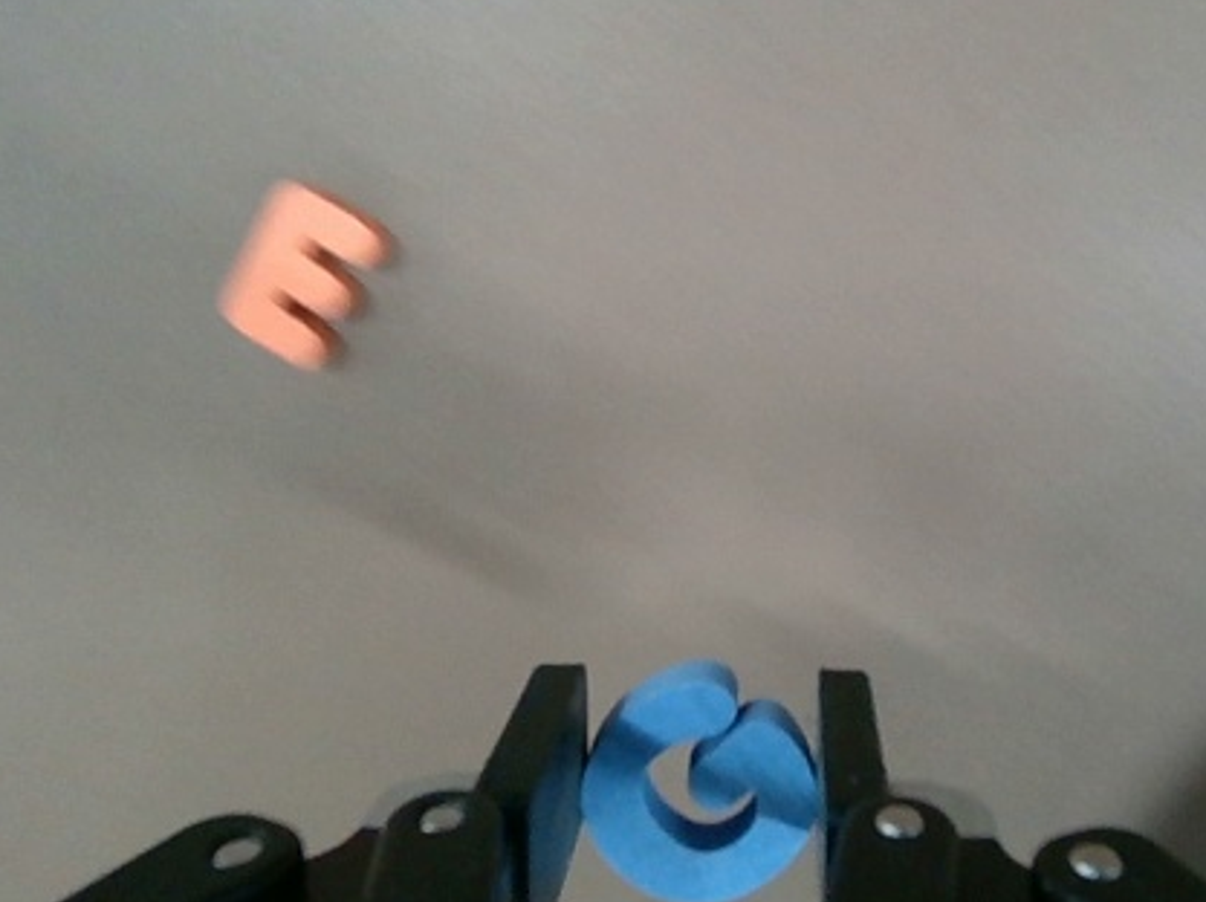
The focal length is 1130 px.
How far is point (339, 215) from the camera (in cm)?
21.3
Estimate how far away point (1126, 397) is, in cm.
22.5
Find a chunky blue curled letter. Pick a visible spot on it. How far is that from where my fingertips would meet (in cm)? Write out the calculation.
Where the fingertips would meet: at (699, 765), depth ≈ 16.4 cm
Chunky blue curled letter: at (701, 799), depth ≈ 15.6 cm
Ahead = object depth − fingertip depth = 15.6 − 16.4 = -0.8 cm
Right of the fingertips ≈ 0.1 cm
Down from the fingertips ≈ 0.2 cm
Distance = √(ahead² + right² + down²) = √((-0.8)² + 0.1² + 0.2²) = 0.8 cm
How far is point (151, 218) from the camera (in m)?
0.222
